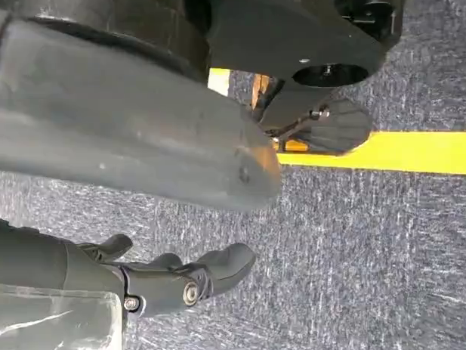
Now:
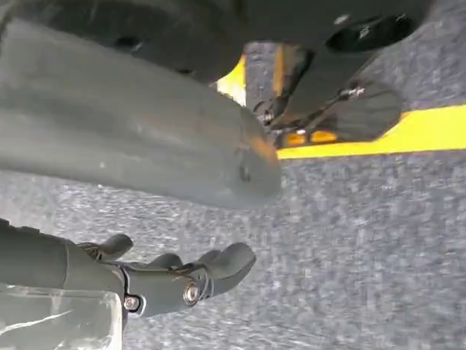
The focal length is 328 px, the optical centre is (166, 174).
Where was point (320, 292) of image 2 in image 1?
[277, 291]
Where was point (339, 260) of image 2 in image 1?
[297, 262]
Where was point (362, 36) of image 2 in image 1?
[328, 71]
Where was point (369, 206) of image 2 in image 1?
[330, 216]
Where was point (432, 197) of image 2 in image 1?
[385, 213]
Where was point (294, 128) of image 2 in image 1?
[270, 135]
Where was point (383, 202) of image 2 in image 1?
[343, 213]
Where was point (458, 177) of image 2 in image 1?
[409, 197]
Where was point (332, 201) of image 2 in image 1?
[298, 207]
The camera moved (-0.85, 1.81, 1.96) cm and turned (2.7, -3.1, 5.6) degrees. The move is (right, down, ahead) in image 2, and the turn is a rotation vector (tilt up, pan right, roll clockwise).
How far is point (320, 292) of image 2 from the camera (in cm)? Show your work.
Same point in image 1: (277, 291)
Lens distortion: small
Corrected for the turn = (277, 291) rotated by (-2.7, 3.1, -5.6) degrees = (312, 299)
Parallax in x = 312 − 320 = -8 px, too small to triangulate
Depth by eye ≈ 62.5 cm
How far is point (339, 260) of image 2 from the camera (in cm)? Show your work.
Same point in image 1: (297, 262)
Lens distortion: small
Corrected for the turn = (297, 262) rotated by (-2.7, 3.1, -5.6) degrees = (329, 266)
Parallax in x = 329 − 339 = -10 px
Pixels from centre = 329 − 166 = 163 px
Depth = (focal length × move right − pixels from centre × move ahead) ÷ parallax = (328 × (-0.85) − 163 × 1.96) ÷ (-10) = (-278.8 − 319.48) ÷ (-10) = -598.28 ÷ (-10) = 59.8 cm
